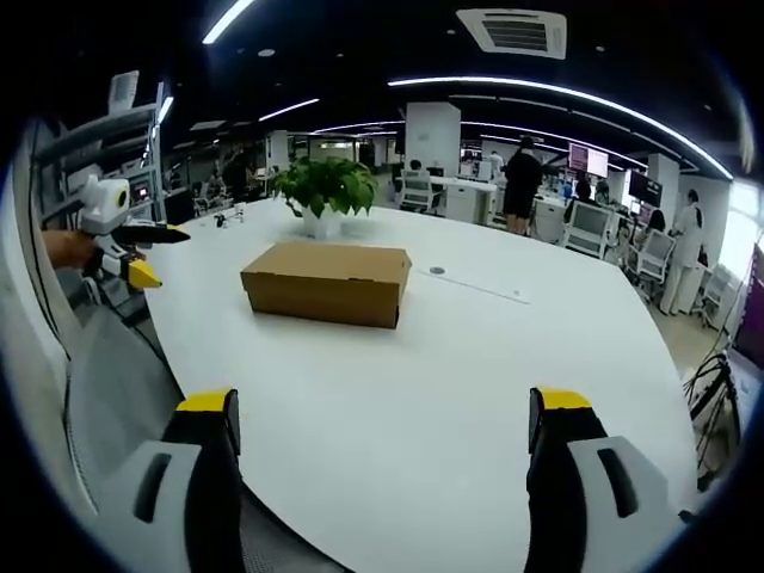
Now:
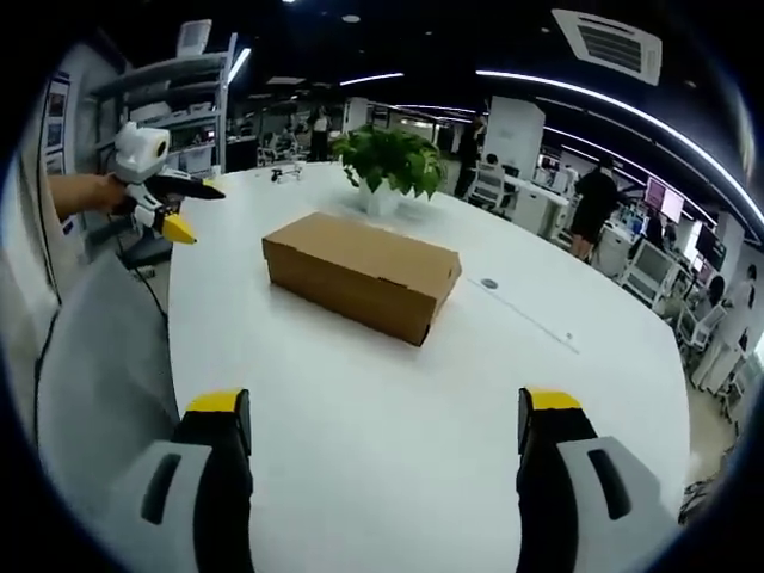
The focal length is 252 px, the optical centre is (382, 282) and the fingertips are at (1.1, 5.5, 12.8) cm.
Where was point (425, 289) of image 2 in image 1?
[387, 279]
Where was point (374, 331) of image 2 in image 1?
[349, 326]
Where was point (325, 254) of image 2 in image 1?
[298, 272]
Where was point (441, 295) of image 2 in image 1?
[401, 282]
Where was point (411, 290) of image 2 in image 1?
[377, 282]
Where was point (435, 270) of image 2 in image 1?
[391, 264]
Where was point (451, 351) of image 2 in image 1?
[419, 329]
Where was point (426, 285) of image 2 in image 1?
[387, 277]
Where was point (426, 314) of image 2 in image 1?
[393, 300]
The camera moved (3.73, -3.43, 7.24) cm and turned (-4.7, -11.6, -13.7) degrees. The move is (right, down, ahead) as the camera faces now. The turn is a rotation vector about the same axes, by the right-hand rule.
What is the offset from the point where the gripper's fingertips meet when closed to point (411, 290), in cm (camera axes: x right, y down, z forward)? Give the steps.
Same point in image 1: (377, 282)
Lens distortion: small
With the camera's turn undone = (377, 282) rotated by (4.7, 11.6, 13.7) degrees = (431, 266)
Disparity in y = 266 - 290 = -24 px
Pixels from centre = 266 - 282 = -16 px
Depth = (focal length × move down - pixels from centre × move ahead) / disparity = (252 × (-3.43) - (-16) × 7.24) / (-24) = (-864.36 - (-115.84)) / (-24) = -748.52 / (-24) = 31.2 cm
Right of the camera = (x - centre x) × depth / focal length = (411 - 382) × 31.2 / 252 = 3.6 cm
Down from the camera = (y - centre y) × depth / focal length = (290 - 282) × 31.2 / 252 = 1.0 cm
Offset = (right, down, depth) - fingertips = (3.6, 1.0, 31.2) - (1.1, 5.5, 12.8) = (2.5, -4.5, 18.4) cm
Between the fingers? no
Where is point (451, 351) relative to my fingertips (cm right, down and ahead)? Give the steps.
Same point in image 1: (419, 329)
Lens distortion: too large to triangulate
Estimated depth ≈ 34.8 cm
Right of the camera ≈ 10.1 cm
Down from the camera ≈ 10.1 cm
Offset = (right, down, depth) - fingertips = (10.1, 10.1, 34.8) - (1.1, 5.5, 12.8) = (9.0, 4.6, 22.0) cm
Between the fingers? no
